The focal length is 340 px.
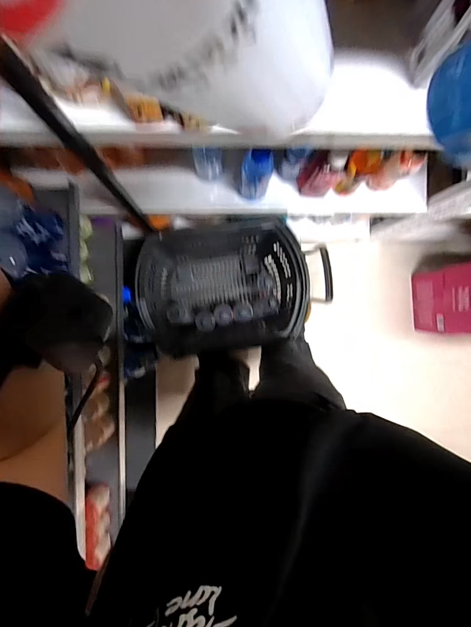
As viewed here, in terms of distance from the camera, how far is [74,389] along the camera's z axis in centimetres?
63.7

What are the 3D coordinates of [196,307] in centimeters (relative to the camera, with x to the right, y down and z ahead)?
(-15.3, -2.5, 135.5)

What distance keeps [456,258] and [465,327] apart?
0.436 metres

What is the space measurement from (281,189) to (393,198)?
38.2 cm

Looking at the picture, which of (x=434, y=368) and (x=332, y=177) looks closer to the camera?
(x=332, y=177)

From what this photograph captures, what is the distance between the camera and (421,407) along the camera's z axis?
1494mm

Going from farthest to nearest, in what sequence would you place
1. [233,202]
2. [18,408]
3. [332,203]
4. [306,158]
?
1. [332,203]
2. [233,202]
3. [306,158]
4. [18,408]

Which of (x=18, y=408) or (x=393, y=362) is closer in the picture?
(x=18, y=408)

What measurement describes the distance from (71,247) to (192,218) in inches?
26.52

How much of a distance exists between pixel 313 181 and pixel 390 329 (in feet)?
3.076

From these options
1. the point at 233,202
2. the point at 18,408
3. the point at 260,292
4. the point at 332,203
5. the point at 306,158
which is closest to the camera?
the point at 18,408

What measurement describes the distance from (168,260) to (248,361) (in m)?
0.480

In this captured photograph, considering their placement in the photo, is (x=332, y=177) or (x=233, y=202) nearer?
(x=332, y=177)

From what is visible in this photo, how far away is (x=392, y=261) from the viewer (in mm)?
1436

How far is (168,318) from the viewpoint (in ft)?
3.840

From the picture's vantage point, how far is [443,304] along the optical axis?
4.011 ft

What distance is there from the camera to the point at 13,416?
7.85 inches

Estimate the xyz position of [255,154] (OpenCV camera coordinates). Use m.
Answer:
(0.042, -0.333, 0.717)

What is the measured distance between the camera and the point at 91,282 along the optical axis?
0.928m

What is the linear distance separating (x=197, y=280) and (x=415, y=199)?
30.32 inches

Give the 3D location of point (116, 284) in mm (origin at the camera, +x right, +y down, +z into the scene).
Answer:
(-330, -79, 948)

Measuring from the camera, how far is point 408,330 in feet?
4.714

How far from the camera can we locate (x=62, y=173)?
0.831 meters
